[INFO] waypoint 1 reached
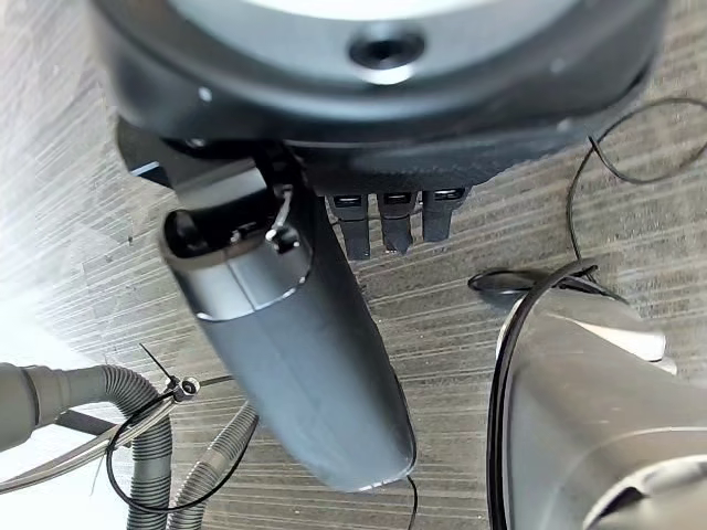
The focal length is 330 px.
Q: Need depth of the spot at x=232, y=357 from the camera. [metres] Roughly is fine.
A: I'd say 0.07 m.
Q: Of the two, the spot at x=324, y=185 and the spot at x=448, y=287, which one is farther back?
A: The spot at x=448, y=287 lies farther out.
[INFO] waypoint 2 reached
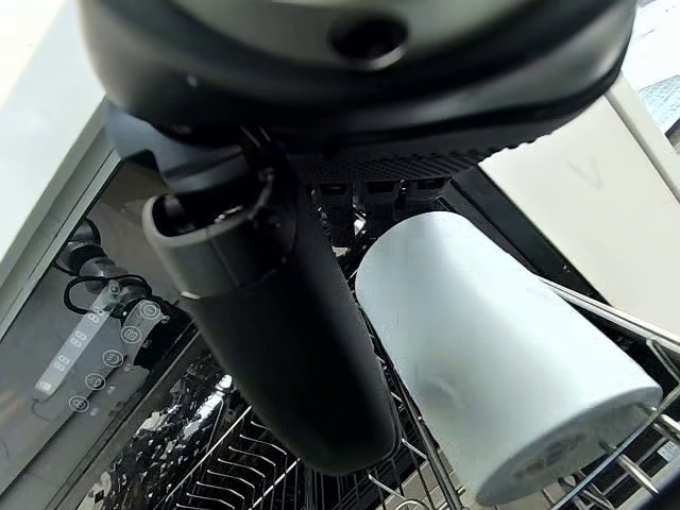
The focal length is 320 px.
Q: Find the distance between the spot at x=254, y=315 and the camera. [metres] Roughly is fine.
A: The depth is 0.06 m.
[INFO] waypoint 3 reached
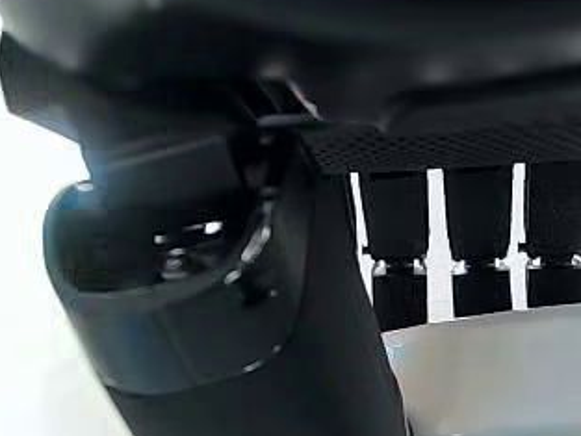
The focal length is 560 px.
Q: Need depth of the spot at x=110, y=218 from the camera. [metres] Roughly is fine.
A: The camera is 0.07 m from the spot at x=110, y=218.
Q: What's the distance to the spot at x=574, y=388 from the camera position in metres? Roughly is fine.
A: It's about 0.11 m away.
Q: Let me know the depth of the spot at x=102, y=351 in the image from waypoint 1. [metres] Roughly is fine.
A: About 1.18 m from the camera.
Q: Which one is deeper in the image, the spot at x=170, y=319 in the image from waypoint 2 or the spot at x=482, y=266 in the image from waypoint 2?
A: The farther one is the spot at x=170, y=319 in the image from waypoint 2.
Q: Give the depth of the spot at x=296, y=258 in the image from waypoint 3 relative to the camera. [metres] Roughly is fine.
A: Its depth is about 0.06 m.
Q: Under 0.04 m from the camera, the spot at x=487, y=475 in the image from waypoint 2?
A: nope
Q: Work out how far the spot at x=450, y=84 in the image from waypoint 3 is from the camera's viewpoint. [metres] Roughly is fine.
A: About 0.06 m from the camera.
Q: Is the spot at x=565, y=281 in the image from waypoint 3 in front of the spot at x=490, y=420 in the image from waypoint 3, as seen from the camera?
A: nope
